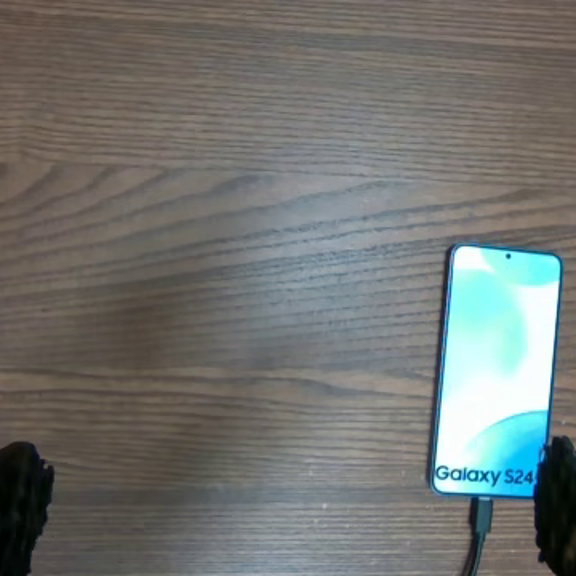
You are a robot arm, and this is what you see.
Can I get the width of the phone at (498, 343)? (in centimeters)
About 7.4 centimeters across.

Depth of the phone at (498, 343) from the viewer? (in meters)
It's 0.330 meters away.

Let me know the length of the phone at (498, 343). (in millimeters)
It measures roughly 158 millimeters.

